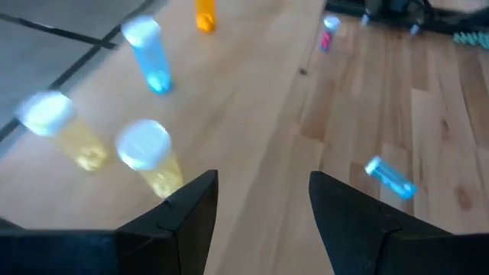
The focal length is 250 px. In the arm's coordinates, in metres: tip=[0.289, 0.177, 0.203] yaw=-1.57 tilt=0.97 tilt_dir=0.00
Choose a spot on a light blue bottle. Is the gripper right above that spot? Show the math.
Light blue bottle: at (141, 30)
Spot straight below the gripper: (256, 265)
Gap right in the image ≈ -0.092 m
Gap up in the image ≈ 0.134 m
Image right, in the arm's axes = (cos(yaw), sin(yaw)) = (cos(-1.57), sin(-1.57)) = (0.001, -1.000)
Image up, in the arm's axes = (-sin(yaw), cos(yaw)) = (1.000, 0.001)
Move = gap right · image right + gap up · image up = -0.092 · (0.001, -1.000) + 0.134 · (1.000, 0.001) = (0.134, 0.092) m
Target = tip + move = (0.289, 0.177) + (0.134, 0.092) = (0.423, 0.269) m
Length of the move = √(0.134² + 0.092²) = 0.163 m
Lined up (within 0.02 m)? 0.163 ≥ 0.02, so no
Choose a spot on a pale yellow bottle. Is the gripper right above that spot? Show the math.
Pale yellow bottle: at (46, 111)
Spot straight below the gripper: (256, 265)
Gap right in the image ≈ -0.128 m
Gap up in the image ≈ 0.050 m
Image right, in the arm's axes = (cos(yaw), sin(yaw)) = (cos(-1.57), sin(-1.57)) = (0.001, -1.000)
Image up, in the arm's axes = (-sin(yaw), cos(yaw)) = (1.000, 0.001)
Move = gap right · image right + gap up · image up = -0.128 · (0.001, -1.000) + 0.050 · (1.000, 0.001) = (0.050, 0.128) m
Target = tip + move = (0.289, 0.177) + (0.050, 0.128) = (0.339, 0.305) m
Length of the move = √(0.050² + 0.128²) = 0.137 m
Lined up (within 0.02 m)? 0.137 ≥ 0.02, so no
